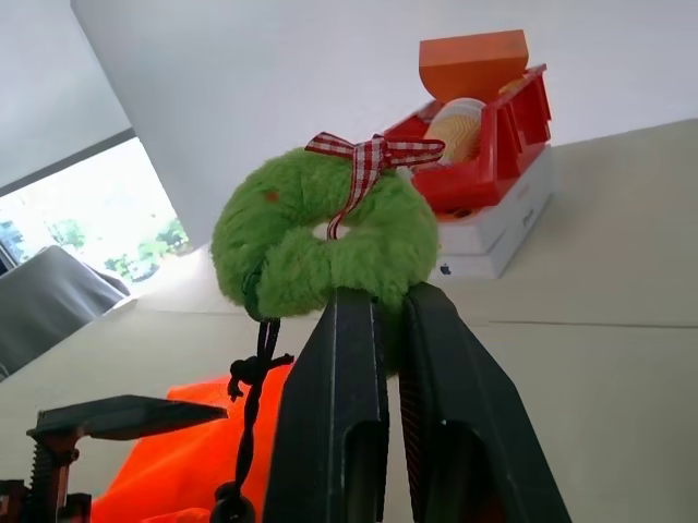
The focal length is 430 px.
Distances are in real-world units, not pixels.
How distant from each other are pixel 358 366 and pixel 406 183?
0.055 metres

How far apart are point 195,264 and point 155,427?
0.614 metres

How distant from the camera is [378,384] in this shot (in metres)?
0.063

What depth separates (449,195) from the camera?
1.181 ft

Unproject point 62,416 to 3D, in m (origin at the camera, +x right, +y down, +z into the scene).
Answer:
(-0.120, 0.066, 0.182)

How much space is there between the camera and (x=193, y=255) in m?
0.825

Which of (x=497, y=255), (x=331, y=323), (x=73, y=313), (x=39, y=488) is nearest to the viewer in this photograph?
(x=331, y=323)

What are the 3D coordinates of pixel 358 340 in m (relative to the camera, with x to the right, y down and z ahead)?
(0.002, 0.013, 0.071)

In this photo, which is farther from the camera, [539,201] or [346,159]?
[539,201]

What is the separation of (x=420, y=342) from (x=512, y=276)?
0.318m

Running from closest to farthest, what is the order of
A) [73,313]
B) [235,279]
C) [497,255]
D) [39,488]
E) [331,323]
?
[331,323] → [235,279] → [39,488] → [497,255] → [73,313]

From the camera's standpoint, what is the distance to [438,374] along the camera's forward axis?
6.5 centimetres

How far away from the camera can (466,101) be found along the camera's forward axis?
17.09 inches

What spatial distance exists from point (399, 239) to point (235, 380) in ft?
0.226

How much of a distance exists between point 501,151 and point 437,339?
34.9 centimetres

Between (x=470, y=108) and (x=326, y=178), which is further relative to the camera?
(x=470, y=108)

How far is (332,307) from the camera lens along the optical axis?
84 mm

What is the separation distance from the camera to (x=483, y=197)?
36.4cm

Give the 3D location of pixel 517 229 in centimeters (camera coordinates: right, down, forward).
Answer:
(16.1, -3.0, 39.9)

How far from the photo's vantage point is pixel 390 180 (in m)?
0.106

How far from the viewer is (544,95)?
1.438ft

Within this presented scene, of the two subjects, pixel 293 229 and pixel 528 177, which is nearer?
pixel 293 229

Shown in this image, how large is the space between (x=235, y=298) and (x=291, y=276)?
0.063ft
